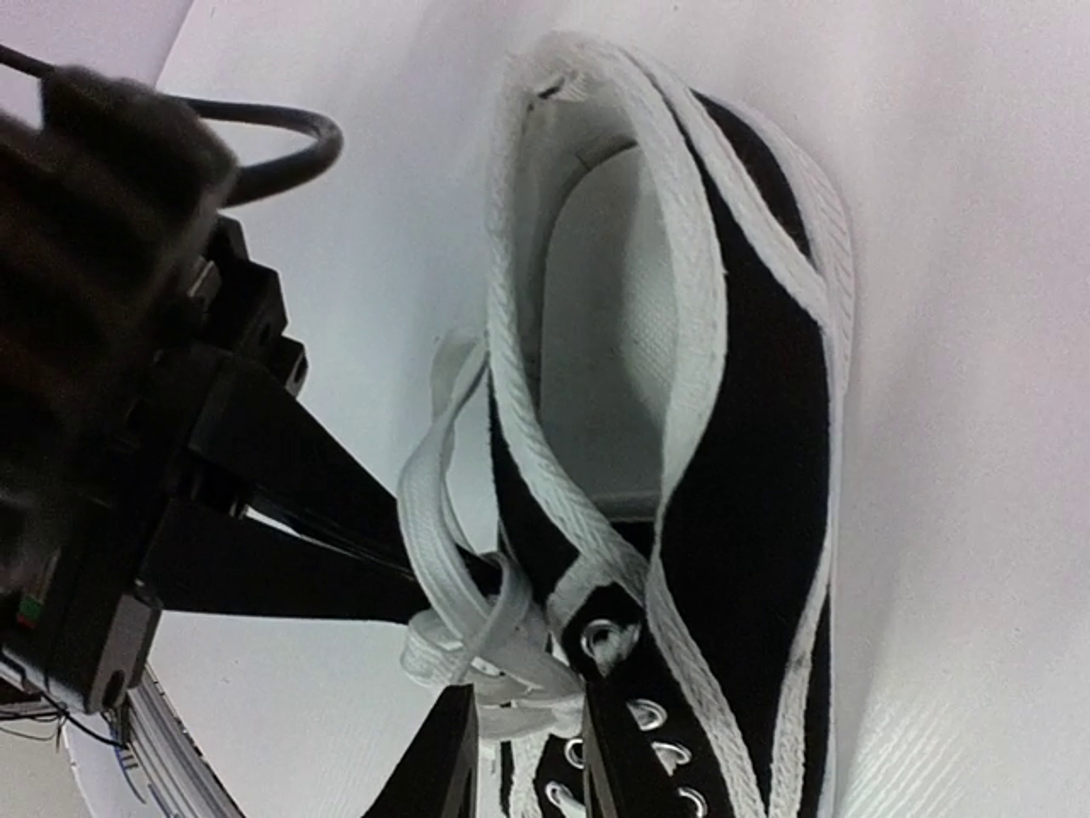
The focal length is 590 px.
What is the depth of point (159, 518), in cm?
8.5
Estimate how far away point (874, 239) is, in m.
0.13
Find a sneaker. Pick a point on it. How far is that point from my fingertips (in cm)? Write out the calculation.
Where the fingertips would meet: at (529, 708), depth ~ 9.3 cm
Sneaker: at (743, 290), depth ~ 8.1 cm
Ahead = object depth - fingertip depth = 8.1 - 9.3 = -1.2 cm
Right of the fingertips ~ 3.2 cm
Down from the fingertips ~ -7.0 cm
Distance = sqrt(ahead**2 + right**2 + down**2) = sqrt((-1.2)**2 + 3.2**2 + (-7.0)**2) = 7.8 cm
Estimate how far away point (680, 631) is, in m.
0.08
